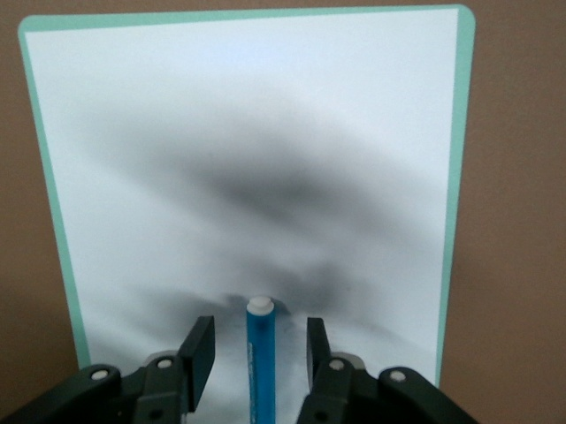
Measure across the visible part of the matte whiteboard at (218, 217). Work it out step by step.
True span ~ 22.3 cm
Endpoints: (54, 222), (456, 211)
Span in pixels = sqrt((456 - 54)**2 + (222 - 211)**2) = 402 px
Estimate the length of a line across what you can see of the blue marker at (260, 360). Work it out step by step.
True span ~ 1.4 cm
Endpoints: (248, 360), (274, 360)
Span in pixels = 274 - 248 = 26 px
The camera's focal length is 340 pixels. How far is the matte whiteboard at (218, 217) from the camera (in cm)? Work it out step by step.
Depth = focal length * true span / span in pixels = 340 * 22.3 / 402 = 18.9 cm
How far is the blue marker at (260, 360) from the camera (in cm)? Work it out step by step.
Depth = focal length * true span / span in pixels = 340 * 1.4 / 26 = 18.3 cm
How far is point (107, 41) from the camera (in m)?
0.169
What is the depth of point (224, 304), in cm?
19.9
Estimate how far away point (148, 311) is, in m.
0.201
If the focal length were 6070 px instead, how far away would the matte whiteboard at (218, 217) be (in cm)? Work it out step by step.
Depth = focal length * true span / span in pixels = 6070 * 22.3 / 402 = 336.7 cm
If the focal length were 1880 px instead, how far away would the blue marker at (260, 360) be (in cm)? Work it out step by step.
Depth = focal length * true span / span in pixels = 1880 * 1.4 / 26 = 101.2 cm
